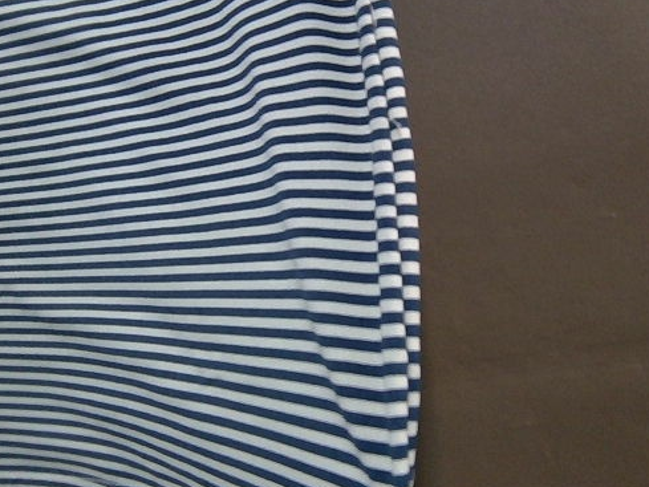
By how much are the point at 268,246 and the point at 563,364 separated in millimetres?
127

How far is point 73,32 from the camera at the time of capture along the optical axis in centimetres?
27.8

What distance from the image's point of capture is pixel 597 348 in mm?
241

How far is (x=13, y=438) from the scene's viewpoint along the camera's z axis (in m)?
0.283

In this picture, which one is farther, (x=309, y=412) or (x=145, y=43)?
(x=145, y=43)

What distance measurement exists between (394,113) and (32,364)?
195 mm

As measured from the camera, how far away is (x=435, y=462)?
0.265m

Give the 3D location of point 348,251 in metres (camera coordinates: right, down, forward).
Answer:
(0.008, 0.003, 0.214)

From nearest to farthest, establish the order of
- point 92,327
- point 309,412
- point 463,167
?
point 309,412 → point 463,167 → point 92,327

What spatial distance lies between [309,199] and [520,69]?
0.099 m

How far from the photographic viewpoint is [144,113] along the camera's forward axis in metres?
0.269

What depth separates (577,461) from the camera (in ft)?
0.816

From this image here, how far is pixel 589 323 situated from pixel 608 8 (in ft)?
0.401

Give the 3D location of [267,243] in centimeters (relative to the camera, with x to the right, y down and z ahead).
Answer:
(-2.2, 0.0, 24.0)

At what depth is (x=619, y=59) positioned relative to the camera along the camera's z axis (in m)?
0.227

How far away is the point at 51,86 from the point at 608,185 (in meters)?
0.244

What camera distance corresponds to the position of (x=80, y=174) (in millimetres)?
275

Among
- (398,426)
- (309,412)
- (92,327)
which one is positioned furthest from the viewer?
(92,327)

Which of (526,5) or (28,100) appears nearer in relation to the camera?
(526,5)

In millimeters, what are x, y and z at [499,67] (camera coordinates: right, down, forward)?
(70, -70, 238)

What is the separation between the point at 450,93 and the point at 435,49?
0.062ft

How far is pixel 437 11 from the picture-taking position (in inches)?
9.53

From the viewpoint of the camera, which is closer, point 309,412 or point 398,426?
point 398,426
